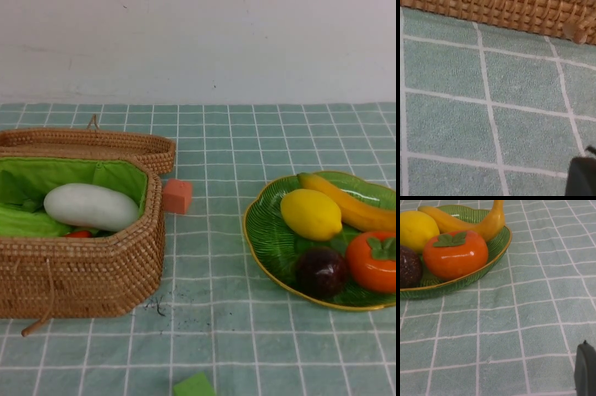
What's the depth to the spot at column 404, row 185 in metres? Return JSON.
Answer: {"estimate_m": 0.235}
What depth does the camera see the spot at column 440, row 41 at in metres? Return JSON.
Answer: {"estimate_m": 0.308}
Tell me which of the spot at column 491, row 168 and the spot at column 594, row 57 sits nearer to the lens. Return JSON.
Answer: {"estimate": "spot at column 491, row 168"}
